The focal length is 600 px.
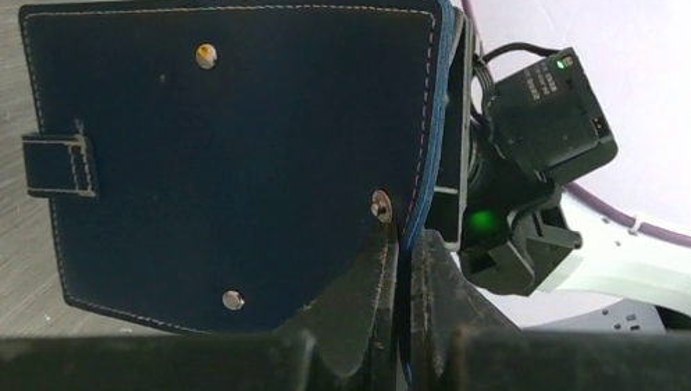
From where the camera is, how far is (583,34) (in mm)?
720

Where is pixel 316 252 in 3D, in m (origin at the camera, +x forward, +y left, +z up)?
(0.150, 0.007, -0.014)

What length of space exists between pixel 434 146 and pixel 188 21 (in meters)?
0.070

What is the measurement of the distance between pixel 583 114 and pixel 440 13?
0.203 metres

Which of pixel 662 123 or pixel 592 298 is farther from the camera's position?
pixel 592 298

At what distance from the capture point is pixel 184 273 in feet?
0.564

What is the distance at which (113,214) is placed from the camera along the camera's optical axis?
0.587 ft

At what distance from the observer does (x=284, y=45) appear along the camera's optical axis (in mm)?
141

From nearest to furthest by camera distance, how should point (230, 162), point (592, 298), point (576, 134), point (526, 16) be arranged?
point (230, 162) → point (576, 134) → point (526, 16) → point (592, 298)

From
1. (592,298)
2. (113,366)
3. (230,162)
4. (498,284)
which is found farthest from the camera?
(592,298)

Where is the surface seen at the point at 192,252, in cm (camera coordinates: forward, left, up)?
(16.9, 4.1, -1.5)

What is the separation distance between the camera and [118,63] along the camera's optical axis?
0.539 feet

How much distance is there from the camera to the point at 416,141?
0.130 m

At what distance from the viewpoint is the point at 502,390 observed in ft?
0.105

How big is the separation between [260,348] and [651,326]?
1.802ft

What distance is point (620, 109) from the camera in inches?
29.27

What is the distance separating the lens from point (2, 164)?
312 mm

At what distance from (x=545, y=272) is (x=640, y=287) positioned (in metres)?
0.087

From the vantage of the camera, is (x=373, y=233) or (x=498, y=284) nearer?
(x=373, y=233)

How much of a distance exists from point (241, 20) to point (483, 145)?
8.25 inches

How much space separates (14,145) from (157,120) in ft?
0.651

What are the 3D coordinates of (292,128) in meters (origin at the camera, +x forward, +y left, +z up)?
(0.145, 0.012, 0.016)

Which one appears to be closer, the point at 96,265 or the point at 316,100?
the point at 316,100
